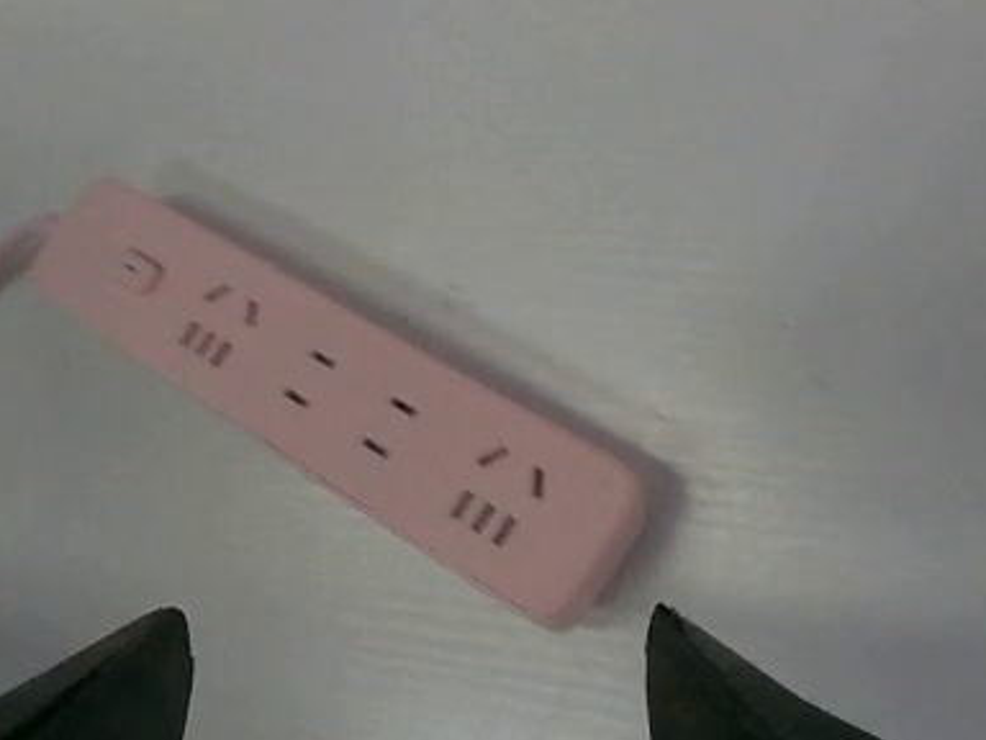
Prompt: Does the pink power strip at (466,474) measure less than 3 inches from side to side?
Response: yes

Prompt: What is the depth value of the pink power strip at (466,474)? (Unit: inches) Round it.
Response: around 10 inches

